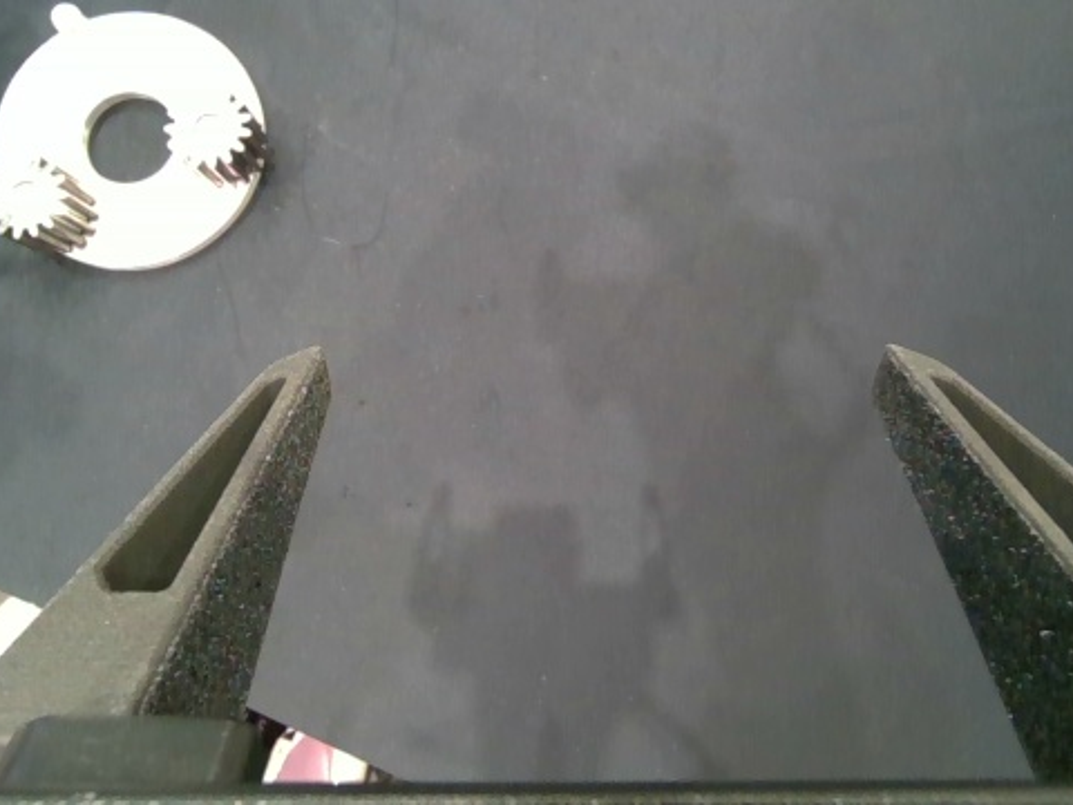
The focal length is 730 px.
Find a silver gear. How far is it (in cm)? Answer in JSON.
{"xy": [36, 204], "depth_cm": 34.0}
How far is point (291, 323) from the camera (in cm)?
37.1
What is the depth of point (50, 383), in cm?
36.7
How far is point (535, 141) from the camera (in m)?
0.38
